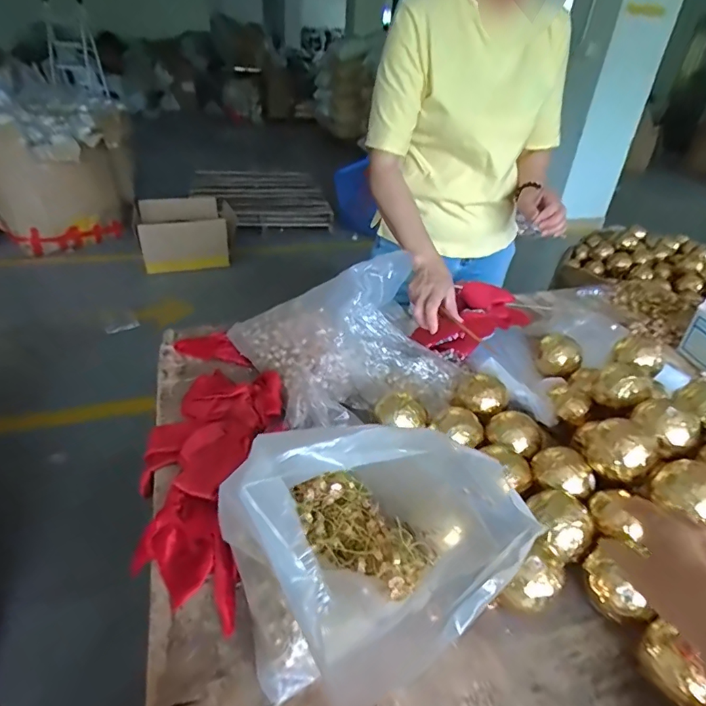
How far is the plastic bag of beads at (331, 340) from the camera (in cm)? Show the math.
Opposite edges: (235, 346), (410, 259)
True span ≈ 31.8 cm
Span in the image = √((410 - 235)² + (346 - 259)²) = 195 px
Focal length ≈ 470 px
Distance = focal length × true span / span in the image = 470 × 31.8 / 195 = 76.6 cm
